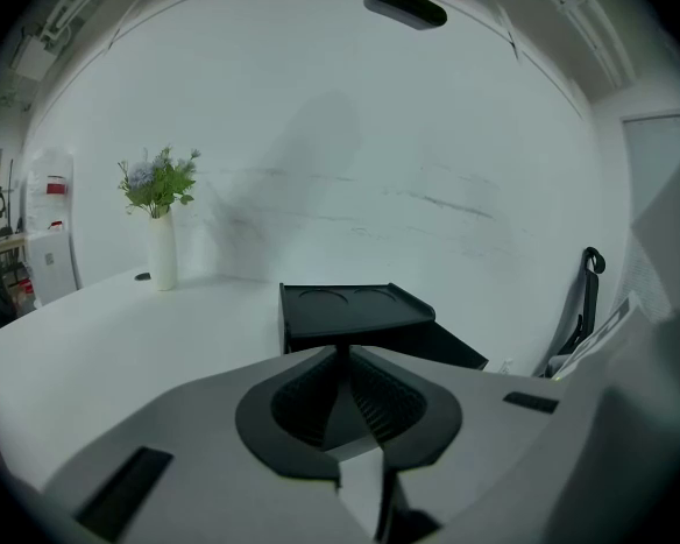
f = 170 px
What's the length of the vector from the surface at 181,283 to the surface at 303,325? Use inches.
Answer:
16.3in
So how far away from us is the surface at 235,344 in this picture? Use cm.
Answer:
25.1cm
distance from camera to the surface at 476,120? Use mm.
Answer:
368mm
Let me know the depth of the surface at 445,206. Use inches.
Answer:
17.6in
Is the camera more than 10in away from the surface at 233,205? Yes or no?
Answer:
Yes
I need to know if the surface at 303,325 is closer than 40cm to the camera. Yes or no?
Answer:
Yes
